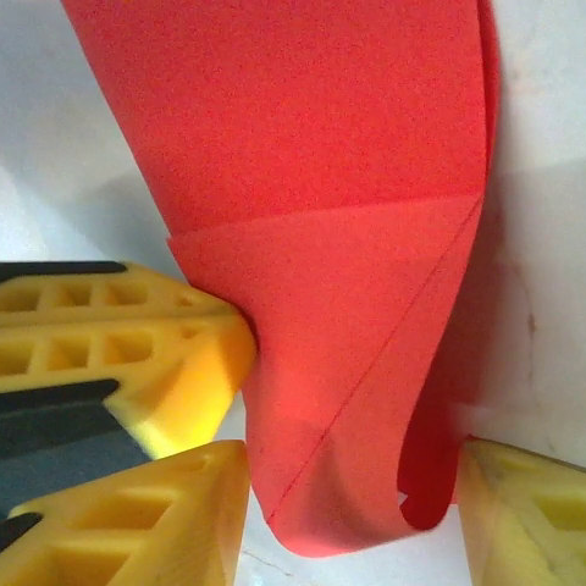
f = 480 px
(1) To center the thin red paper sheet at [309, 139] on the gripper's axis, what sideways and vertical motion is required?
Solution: To center the thin red paper sheet at [309, 139] on the tool axis, the gripper moves 0.8 centimeters left and 5.8 centimeters up.
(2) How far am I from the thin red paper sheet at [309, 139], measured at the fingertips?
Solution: About 6.2 centimeters from the thin red paper sheet at [309, 139].
